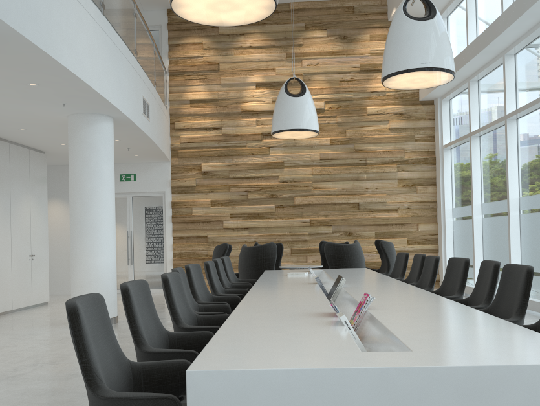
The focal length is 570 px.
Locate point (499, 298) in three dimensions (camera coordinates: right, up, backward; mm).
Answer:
(1702, -705, -4217)

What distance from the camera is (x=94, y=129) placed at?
8430 mm

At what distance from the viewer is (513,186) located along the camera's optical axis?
380 inches

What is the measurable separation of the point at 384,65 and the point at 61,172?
9336 millimetres

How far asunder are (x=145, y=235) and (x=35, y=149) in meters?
3.36

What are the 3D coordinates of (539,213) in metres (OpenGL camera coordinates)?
(4.19, -0.16, -8.93)

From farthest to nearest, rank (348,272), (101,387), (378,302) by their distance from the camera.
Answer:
(348,272)
(378,302)
(101,387)

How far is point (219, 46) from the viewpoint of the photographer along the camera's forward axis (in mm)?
13648

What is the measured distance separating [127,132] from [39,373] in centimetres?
544

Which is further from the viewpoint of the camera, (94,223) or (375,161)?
(375,161)

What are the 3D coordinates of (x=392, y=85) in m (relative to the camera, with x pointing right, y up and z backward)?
(1.54, 1.47, -7.25)

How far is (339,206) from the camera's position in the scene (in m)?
13.3

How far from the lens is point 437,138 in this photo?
1303 cm

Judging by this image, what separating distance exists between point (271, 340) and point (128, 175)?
11679 mm

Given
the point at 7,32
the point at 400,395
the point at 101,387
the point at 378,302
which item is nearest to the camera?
the point at 400,395

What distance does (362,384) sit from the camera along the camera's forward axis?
1970 millimetres

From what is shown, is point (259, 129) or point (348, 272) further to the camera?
point (259, 129)

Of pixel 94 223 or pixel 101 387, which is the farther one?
pixel 94 223

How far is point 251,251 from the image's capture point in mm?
9071

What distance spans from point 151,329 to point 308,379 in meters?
1.61

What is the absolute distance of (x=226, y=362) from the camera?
6.90 ft

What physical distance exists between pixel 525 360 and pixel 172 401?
1291 millimetres

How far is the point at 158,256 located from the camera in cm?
1361
